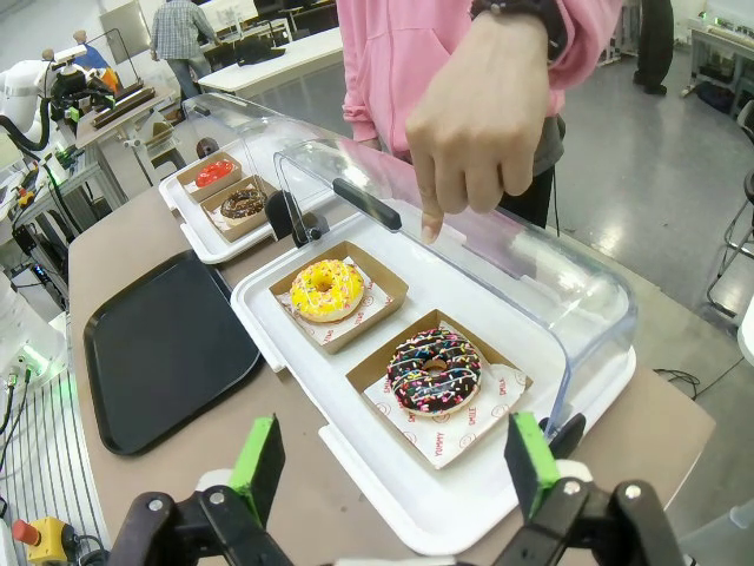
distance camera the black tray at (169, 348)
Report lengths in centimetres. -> 56 centimetres
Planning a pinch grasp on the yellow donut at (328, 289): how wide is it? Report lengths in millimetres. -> 92 millimetres
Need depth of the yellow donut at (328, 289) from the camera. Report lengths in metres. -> 0.54 metres
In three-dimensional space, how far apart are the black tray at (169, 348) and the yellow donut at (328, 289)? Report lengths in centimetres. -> 25 centimetres
